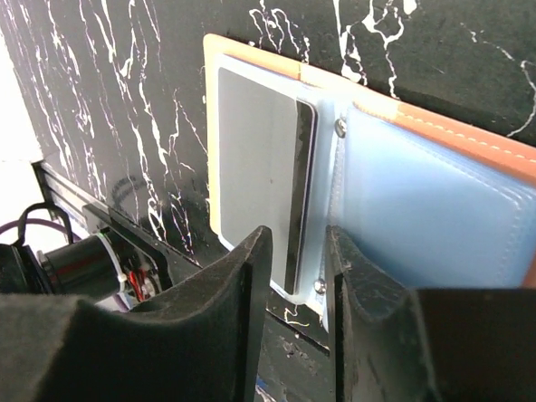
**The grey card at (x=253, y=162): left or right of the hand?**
Left.

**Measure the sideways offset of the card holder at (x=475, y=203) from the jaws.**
Right by 4.7 cm.

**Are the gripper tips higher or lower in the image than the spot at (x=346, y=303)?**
Higher.

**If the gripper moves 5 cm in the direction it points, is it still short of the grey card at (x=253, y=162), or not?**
No.

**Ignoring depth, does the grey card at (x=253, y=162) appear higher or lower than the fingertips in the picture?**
Higher.

